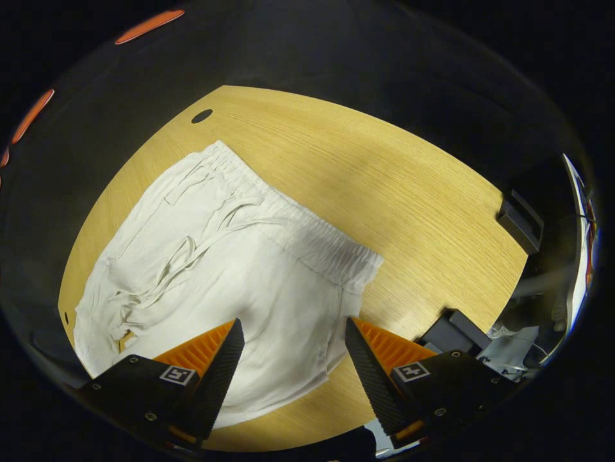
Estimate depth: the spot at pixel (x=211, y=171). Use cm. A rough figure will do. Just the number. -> 24
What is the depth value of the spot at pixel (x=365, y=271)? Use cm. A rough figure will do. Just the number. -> 16
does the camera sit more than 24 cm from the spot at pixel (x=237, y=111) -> Yep
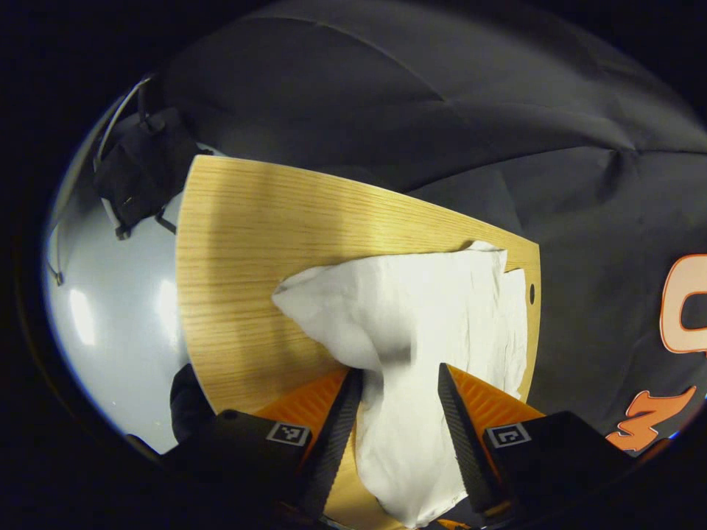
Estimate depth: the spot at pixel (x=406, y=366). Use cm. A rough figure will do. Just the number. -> 17
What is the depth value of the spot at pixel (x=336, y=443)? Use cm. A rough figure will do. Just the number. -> 7
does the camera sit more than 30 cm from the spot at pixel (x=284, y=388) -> Nope
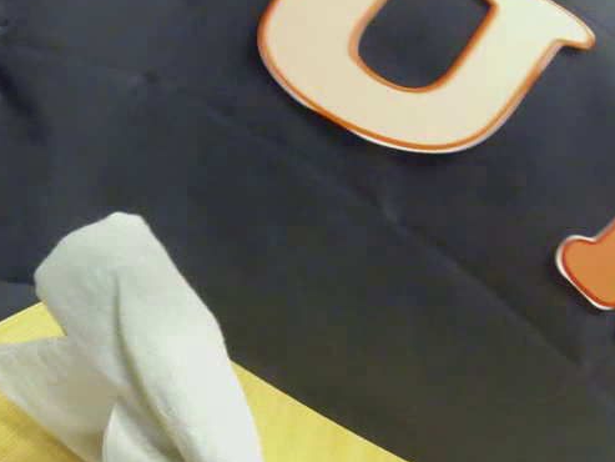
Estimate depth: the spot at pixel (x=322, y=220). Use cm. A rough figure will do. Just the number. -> 46
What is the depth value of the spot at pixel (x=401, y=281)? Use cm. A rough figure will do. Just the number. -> 45
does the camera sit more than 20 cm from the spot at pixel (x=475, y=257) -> Yep
